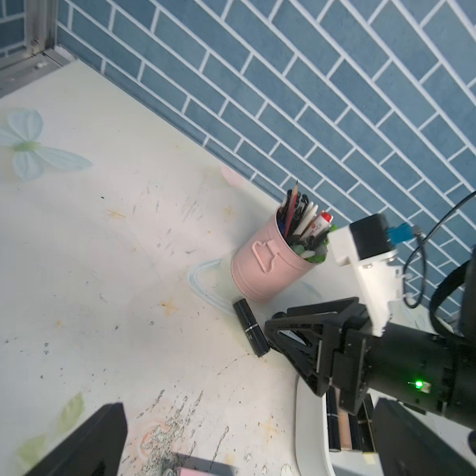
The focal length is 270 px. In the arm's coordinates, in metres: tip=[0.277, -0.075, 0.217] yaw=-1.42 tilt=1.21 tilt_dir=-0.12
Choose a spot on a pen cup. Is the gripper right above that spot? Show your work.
Pen cup: pixel (266, 266)
Going straight down, the gripper lands at: (110, 447)
Gap right in the picture ≈ 0.127 m
Gap up in the picture ≈ 0.189 m
Picture right, in the arm's axes = (cos(yaw), sin(yaw)) = (cos(-1.42), sin(-1.42)) = (0.150, -0.989)
Picture up, in the arm's axes = (-sin(yaw), cos(yaw)) = (0.989, 0.150)
Move = gap right × picture right + gap up × picture up = 0.127 × (0.150, -0.989) + 0.189 × (0.989, 0.150) = (0.206, -0.097) m
Target = tip + move = (0.277, -0.075) + (0.206, -0.097) = (0.483, -0.172) m
Length of the move = √(0.206² + (-0.097)²) = 0.228 m
Lined up (within 0.02 m)? 0.228 ≥ 0.02, so no
